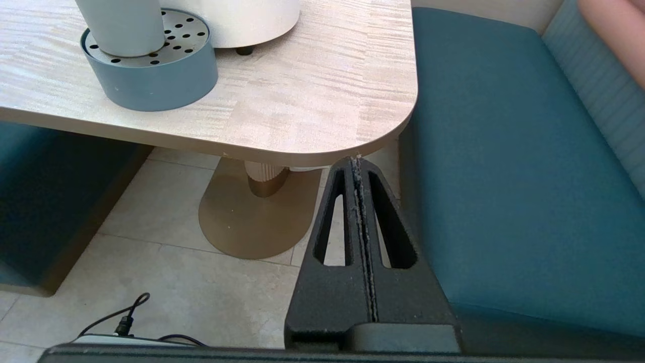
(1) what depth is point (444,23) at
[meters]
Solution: The estimated depth of point (444,23) from the camera is 1.123 m.
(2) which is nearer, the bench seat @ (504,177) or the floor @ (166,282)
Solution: Of the floor @ (166,282) and the bench seat @ (504,177), the one nearer the lens is the bench seat.
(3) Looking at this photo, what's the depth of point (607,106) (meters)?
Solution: The camera sees point (607,106) at a depth of 0.835 m.
